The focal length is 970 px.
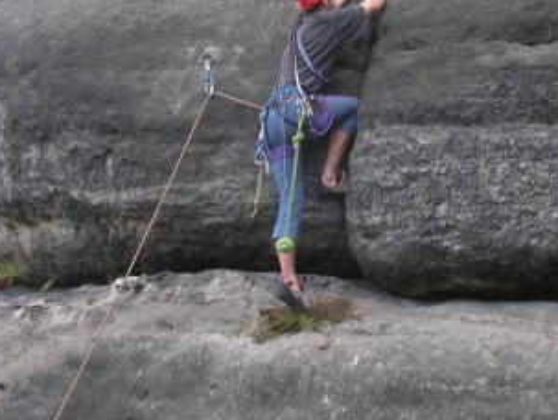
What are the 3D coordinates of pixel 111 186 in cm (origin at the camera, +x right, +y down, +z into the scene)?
(-136, -19, 792)

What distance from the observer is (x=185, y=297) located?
294 inches

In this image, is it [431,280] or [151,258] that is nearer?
[431,280]

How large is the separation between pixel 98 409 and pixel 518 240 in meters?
3.11

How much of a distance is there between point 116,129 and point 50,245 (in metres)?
1.27

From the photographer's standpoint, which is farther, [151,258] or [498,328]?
[151,258]

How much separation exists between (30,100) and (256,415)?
3.57 meters

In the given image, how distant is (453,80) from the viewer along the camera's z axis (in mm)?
6558

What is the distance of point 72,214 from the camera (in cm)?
819

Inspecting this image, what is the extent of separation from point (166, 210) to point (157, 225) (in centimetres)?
15

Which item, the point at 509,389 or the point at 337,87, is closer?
the point at 509,389

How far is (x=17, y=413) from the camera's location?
23.6 feet

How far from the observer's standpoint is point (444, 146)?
21.3ft

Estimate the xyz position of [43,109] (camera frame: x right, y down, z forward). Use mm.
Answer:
(-1977, -845, 8138)

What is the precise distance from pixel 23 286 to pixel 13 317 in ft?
2.08

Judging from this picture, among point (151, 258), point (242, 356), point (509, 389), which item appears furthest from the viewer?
point (151, 258)

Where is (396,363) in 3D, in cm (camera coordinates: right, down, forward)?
(73, 94, 603)

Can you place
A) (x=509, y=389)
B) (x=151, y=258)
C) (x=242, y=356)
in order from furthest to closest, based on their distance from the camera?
(x=151, y=258) → (x=242, y=356) → (x=509, y=389)

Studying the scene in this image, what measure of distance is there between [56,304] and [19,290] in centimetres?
81

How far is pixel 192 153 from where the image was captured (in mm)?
7633

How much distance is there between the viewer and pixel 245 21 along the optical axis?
7858 mm

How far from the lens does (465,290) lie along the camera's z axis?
6.58 metres

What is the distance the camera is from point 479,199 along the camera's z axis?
6350 millimetres
